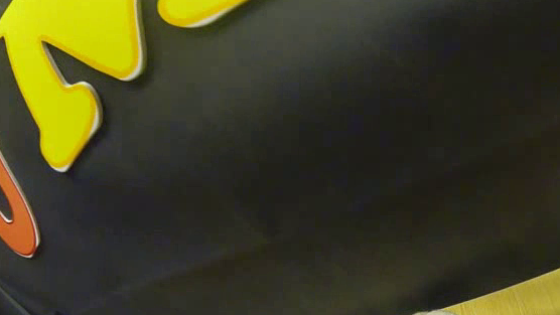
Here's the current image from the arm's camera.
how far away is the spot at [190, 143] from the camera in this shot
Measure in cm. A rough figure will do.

Looks like 24 cm.

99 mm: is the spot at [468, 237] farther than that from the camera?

Yes.

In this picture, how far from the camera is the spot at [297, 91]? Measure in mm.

The depth is 204 mm.

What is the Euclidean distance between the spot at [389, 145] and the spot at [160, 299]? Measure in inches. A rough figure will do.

roughly 14 in

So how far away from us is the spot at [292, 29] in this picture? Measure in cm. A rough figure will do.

Looks like 18 cm.

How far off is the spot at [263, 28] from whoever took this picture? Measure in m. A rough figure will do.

The depth is 0.19 m.

